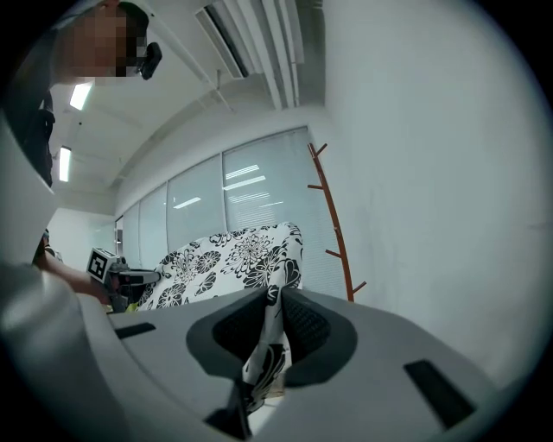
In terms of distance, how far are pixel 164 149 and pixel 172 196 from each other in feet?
3.214

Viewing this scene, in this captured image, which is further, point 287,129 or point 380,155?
point 287,129

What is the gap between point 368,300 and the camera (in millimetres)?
902

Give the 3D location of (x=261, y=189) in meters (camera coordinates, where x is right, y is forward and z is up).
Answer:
(-0.177, 1.506, 0.375)

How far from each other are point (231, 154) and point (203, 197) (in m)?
0.732

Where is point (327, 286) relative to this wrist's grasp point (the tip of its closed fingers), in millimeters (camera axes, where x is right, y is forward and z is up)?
(463, 938, -523)

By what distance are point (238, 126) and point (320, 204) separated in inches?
61.43

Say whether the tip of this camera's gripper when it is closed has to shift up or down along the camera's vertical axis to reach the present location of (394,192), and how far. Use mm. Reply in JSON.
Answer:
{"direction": "up", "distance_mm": 216}

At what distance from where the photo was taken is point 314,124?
125.9 centimetres

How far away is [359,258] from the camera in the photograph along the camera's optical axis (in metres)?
1.016

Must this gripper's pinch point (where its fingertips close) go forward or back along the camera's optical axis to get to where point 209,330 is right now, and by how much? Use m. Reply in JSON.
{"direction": "back", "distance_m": 0.059}

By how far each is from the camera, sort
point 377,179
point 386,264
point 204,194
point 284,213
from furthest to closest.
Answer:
point 204,194
point 284,213
point 386,264
point 377,179

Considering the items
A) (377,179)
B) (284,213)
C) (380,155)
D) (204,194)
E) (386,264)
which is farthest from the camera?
(204,194)

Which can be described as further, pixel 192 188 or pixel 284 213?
pixel 192 188

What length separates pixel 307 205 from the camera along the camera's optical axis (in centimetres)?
131.1

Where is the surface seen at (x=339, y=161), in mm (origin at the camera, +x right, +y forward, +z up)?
(618, 1149, 596)

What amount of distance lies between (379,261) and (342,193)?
71.6 cm

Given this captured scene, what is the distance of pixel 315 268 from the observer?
44.01 inches

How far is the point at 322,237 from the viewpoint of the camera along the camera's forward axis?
118.2 centimetres

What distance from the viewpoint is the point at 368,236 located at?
3.399 ft

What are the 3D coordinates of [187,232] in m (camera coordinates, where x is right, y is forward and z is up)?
(-1.268, 1.644, -0.161)

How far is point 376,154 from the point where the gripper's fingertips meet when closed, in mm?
881

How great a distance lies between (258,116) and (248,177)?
3.042 feet

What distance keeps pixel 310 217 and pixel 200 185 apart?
1.593 meters

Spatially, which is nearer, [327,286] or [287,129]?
[327,286]

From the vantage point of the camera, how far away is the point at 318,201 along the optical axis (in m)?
1.290

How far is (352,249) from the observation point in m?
1.059
